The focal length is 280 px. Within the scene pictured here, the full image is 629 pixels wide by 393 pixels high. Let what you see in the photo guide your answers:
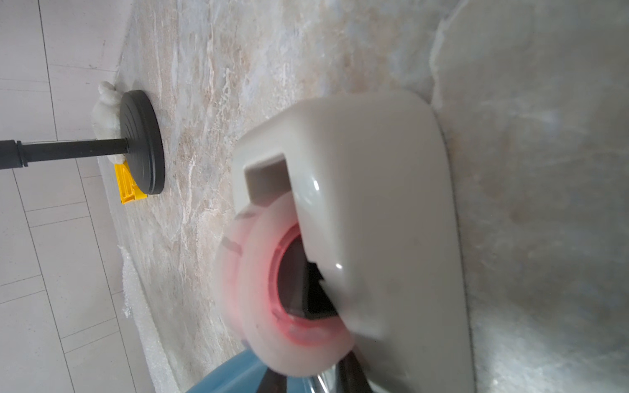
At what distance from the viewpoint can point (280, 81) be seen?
150 mm

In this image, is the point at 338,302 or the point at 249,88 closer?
the point at 338,302

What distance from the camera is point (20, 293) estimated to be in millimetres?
673

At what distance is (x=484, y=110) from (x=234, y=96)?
0.149 meters

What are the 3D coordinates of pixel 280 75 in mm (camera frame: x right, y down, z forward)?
(-18, -59, 149)

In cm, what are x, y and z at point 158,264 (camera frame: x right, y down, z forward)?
(-25.0, 10.1, 44.5)

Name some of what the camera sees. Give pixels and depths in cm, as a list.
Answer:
- grey tape dispenser (378, 207): 7.5 cm
- tape roll (252, 285): 7.1 cm

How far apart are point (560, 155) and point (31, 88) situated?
690mm

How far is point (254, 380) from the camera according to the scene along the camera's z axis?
153 mm

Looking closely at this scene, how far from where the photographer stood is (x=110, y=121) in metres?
0.378

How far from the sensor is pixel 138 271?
0.593 meters

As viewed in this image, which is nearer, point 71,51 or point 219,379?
point 219,379

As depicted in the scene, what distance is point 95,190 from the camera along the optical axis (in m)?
0.784

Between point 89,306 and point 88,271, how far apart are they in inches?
3.49

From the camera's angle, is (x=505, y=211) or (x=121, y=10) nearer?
(x=505, y=211)

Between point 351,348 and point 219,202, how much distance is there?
6.98 inches

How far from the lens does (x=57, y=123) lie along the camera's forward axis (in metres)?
0.614

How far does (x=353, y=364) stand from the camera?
3.30 inches
